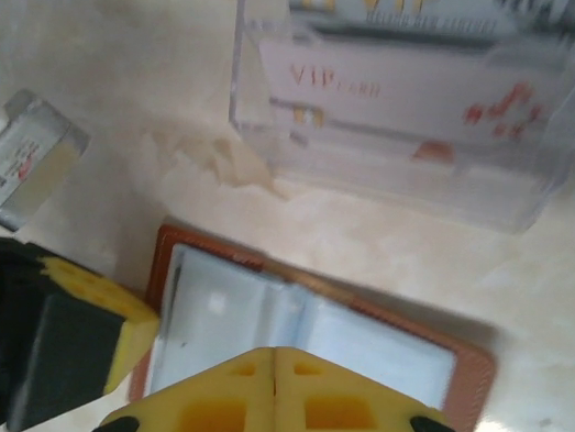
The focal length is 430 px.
1. Depth estimate for pixel (132, 82), please.
A) 218 millimeters
B) 131 millimeters
A
2. Looking at this photo, what's the depth of pixel (220, 169)?
A) 120 millimeters
B) 204 millimeters
B
3. At what distance from the camera does pixel (402, 300) appear?
A) 420 millimeters
B) 179 millimeters
C) 274 millimeters
D) 117 millimeters
B
4. What's the distance to pixel (500, 288) from the camera position?
A) 37 millimeters
B) 352 millimeters
C) 165 millimeters
D) 78 millimeters
C
5. Along the viewing direction, how far away is pixel (451, 191)?
A) 168 millimeters
B) 52 millimeters
C) 94 millimeters
D) 301 millimeters
A
